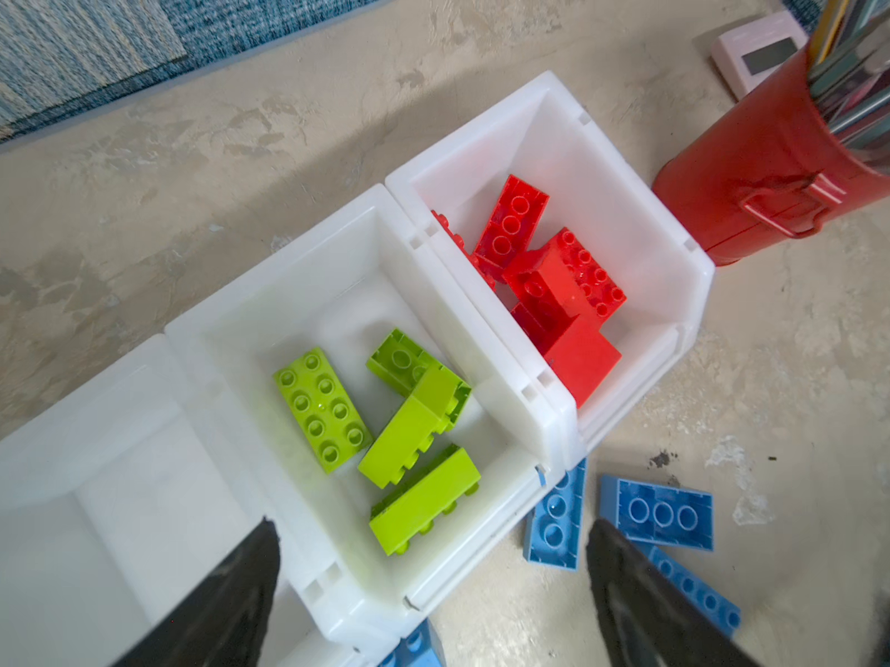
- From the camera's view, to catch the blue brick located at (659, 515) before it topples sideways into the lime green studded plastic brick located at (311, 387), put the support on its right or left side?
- Left.
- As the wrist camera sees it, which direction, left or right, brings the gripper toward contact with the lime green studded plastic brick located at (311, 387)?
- Left.
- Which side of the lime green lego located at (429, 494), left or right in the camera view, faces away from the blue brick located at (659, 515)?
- Left.
